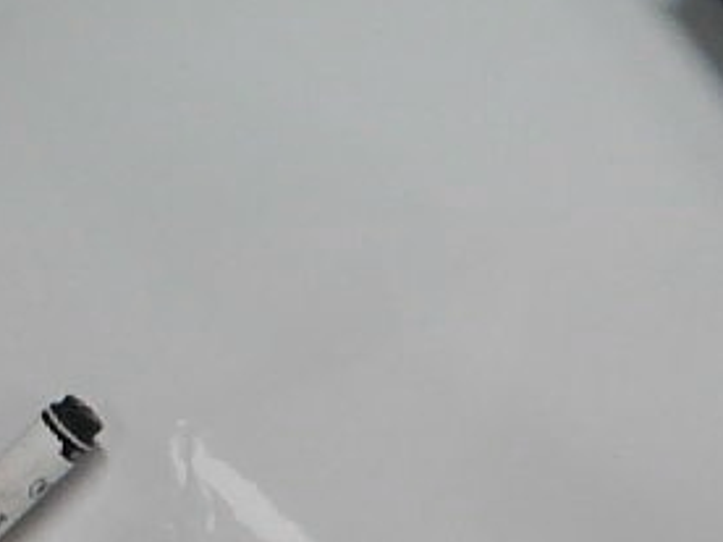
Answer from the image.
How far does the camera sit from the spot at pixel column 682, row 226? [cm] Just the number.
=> 29.7
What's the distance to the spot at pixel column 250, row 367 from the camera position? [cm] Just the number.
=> 32.7
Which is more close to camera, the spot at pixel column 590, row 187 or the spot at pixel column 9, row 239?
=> spot at pixel column 590, row 187
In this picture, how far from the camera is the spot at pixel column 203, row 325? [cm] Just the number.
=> 33.9
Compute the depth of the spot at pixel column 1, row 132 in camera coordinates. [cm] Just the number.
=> 40.4
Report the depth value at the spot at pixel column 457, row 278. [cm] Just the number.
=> 31.4
